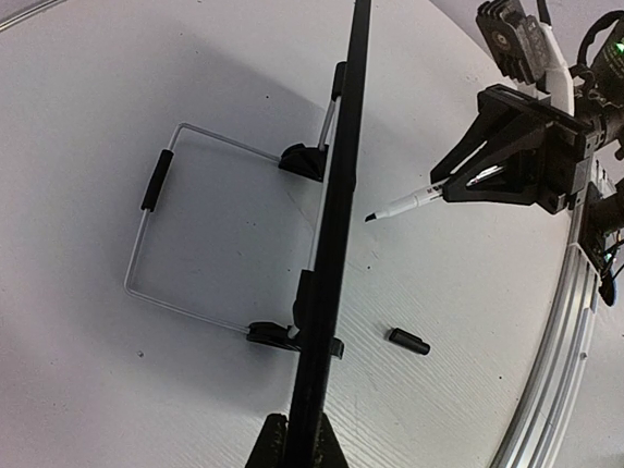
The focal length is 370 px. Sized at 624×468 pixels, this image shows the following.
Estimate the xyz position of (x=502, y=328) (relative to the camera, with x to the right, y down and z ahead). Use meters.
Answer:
(0.218, 0.107, 0.376)

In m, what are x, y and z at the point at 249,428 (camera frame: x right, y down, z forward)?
(-0.045, 0.143, 0.245)

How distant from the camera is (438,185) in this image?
0.229m

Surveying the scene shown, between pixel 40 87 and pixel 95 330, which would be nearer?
pixel 95 330

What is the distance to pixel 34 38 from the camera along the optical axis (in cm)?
28.3

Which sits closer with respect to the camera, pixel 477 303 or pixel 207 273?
pixel 207 273

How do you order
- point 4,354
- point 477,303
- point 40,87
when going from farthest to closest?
point 477,303, point 40,87, point 4,354

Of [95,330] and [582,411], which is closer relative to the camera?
[95,330]

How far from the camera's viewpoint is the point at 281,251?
30.7 centimetres

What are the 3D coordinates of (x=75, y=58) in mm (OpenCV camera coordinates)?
(-239, -180, 295)

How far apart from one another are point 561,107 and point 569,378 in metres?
0.366

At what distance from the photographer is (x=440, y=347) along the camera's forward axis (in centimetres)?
33.4

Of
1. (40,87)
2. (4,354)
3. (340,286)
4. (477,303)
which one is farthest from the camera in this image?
(477,303)

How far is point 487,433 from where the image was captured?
320mm

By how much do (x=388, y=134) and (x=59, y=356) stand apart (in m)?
0.390

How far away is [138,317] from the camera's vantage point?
244 millimetres

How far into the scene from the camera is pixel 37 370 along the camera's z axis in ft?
0.651

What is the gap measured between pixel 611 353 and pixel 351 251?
512 mm

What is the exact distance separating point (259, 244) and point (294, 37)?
11.02 inches

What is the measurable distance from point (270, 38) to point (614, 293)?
695 mm

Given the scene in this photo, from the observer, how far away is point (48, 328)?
21.3 cm

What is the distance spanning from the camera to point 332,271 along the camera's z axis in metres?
0.072

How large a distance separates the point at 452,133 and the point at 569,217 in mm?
287
